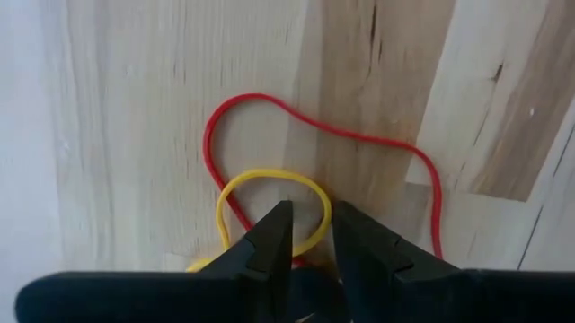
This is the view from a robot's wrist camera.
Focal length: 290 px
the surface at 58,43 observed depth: 0.099 meters
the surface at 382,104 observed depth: 0.096 meters
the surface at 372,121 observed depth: 0.098 meters
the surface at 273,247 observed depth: 0.068 meters
